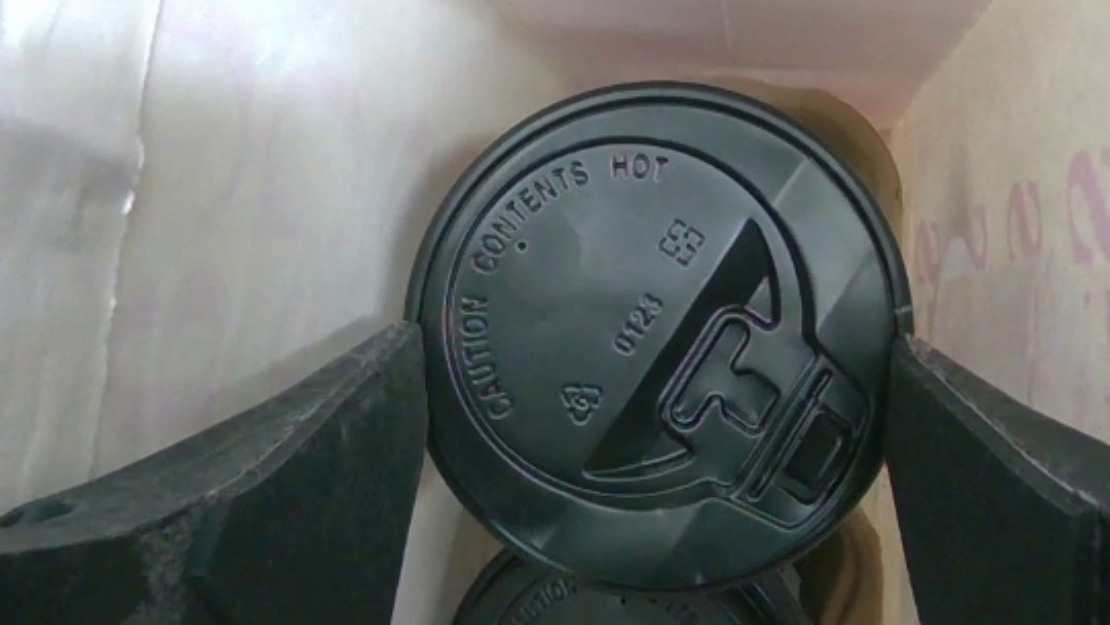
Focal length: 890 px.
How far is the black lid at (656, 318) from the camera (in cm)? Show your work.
Physical size ≈ 8.1 cm
Endpoints: (602, 583), (704, 87)
Size in pixels = √((704 − 602)² + (583 − 87)²) = 506 px
Distance = focal length × physical size / size in pixels = 890 × 8.1 / 506 = 14.2 cm
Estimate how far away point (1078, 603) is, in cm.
7.7
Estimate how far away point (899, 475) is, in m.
0.134
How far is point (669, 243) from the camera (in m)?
0.146
